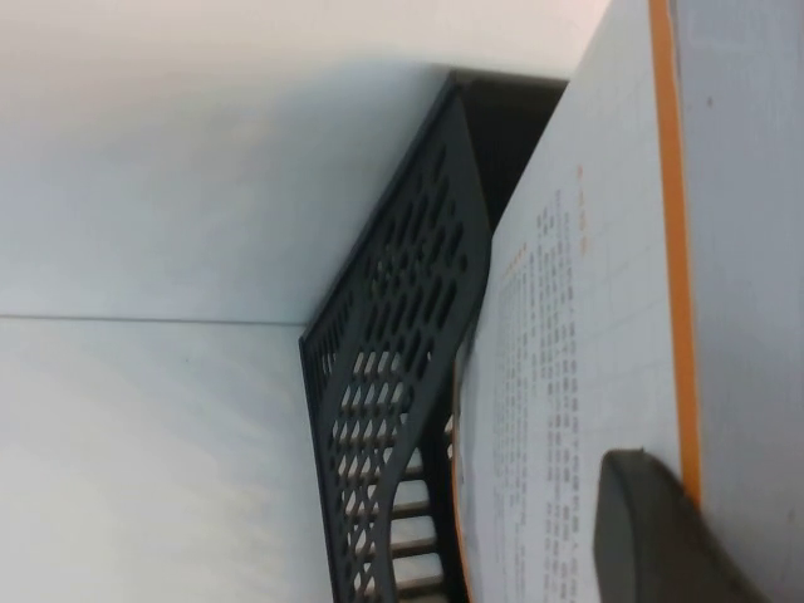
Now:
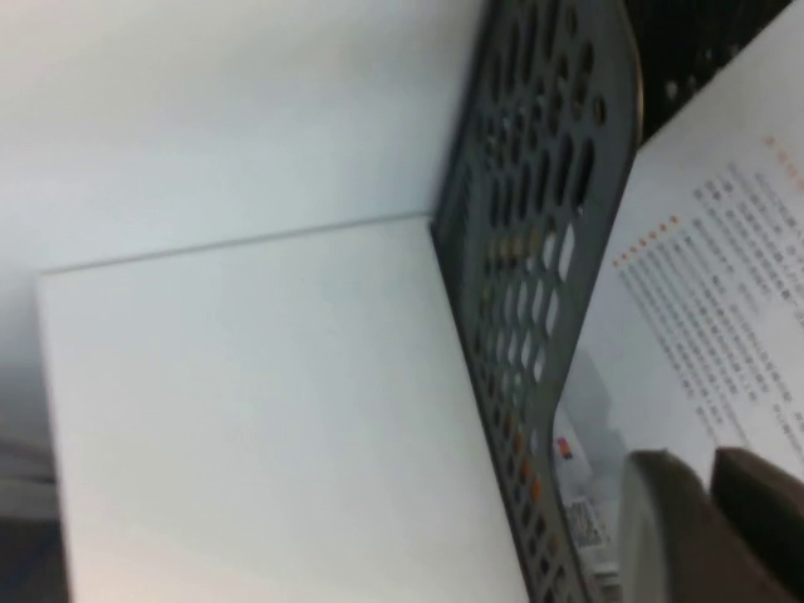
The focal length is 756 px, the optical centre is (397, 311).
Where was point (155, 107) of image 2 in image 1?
[117, 192]
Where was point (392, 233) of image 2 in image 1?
[268, 338]
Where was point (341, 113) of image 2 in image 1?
[260, 229]
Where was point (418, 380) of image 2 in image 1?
[270, 466]
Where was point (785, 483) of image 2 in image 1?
on the gripper
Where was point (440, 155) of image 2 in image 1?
[326, 279]
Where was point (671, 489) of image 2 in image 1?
on the gripper
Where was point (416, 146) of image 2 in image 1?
[309, 268]
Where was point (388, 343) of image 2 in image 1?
[249, 431]
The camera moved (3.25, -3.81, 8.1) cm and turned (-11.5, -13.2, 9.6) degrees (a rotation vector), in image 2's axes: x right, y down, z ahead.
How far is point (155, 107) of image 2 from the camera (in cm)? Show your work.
Same point in image 1: (117, 192)
Lens distortion: small
Without the rotation = (117, 192) rotated by (11.5, 13.2, -9.6) degrees = (266, 76)
Parallax in x = 266 − 155 = 111 px
Pixels from centre = 266 − 397 = -131 px
Depth = (focal length × move right − pixels from centre × move ahead) ÷ parallax = (756 × 3.25 − (-131) × 8.1) ÷ 111 = (2457 − (-1061.1)) ÷ 111 = 3518.1 ÷ 111 = 31.7 cm
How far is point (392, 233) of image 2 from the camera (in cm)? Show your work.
Same point in image 1: (268, 338)
Lens distortion: small
Without the rotation = (268, 338) rotated by (11.5, 13.2, -9.6) degrees = (436, 192)
Parallax in x = 436 − 392 = 44 px
Pixels from centre = 436 − 397 = 39 px
Depth = (focal length × move right − pixels from centre × move ahead) ÷ parallax = (756 × 3.25 − 39 × 8.1) ÷ 44 = (2457 − 315.9) ÷ 44 = 2141.1 ÷ 44 = 48.7 cm
